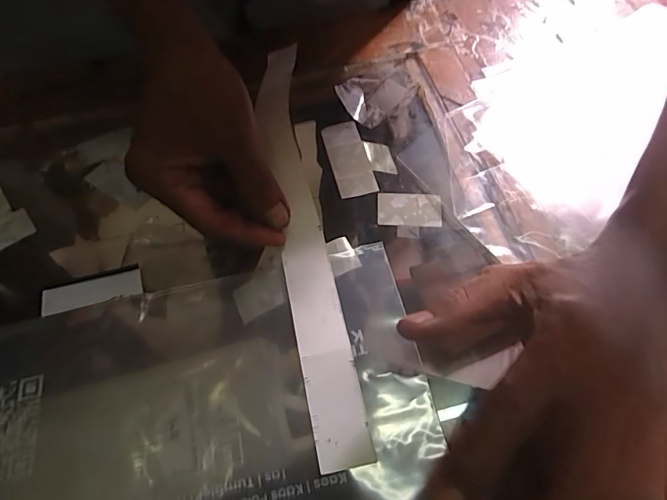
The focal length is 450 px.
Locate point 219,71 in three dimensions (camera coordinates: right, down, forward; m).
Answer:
(-0.064, -0.101, 0.257)

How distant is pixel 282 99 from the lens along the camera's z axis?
30.8cm

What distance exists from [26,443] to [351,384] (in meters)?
0.171

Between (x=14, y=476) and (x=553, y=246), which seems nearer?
(x=14, y=476)

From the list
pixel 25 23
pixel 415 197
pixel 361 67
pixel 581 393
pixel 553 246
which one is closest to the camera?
pixel 581 393

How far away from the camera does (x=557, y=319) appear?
18.8 centimetres

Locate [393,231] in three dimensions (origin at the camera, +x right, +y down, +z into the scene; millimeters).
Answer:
(39, -12, 297)

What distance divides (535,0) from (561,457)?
41.3 cm

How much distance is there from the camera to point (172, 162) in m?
0.248

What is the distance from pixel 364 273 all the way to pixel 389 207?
54 mm

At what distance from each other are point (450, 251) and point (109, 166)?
0.814 feet

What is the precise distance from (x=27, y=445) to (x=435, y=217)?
0.869 ft

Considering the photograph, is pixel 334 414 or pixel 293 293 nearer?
pixel 334 414

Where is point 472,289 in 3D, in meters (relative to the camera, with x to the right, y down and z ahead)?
(0.069, 0.020, 0.227)

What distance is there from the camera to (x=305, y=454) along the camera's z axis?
318 millimetres

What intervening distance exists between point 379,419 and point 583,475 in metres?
0.100

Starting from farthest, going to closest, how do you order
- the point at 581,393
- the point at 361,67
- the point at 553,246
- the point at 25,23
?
1. the point at 25,23
2. the point at 361,67
3. the point at 553,246
4. the point at 581,393

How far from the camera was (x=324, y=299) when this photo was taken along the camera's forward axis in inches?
10.64

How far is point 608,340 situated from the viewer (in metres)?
0.187

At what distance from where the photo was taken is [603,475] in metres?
0.162

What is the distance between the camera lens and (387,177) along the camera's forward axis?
12.57 inches

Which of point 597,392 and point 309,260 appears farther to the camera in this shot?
point 309,260

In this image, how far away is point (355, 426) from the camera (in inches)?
9.15
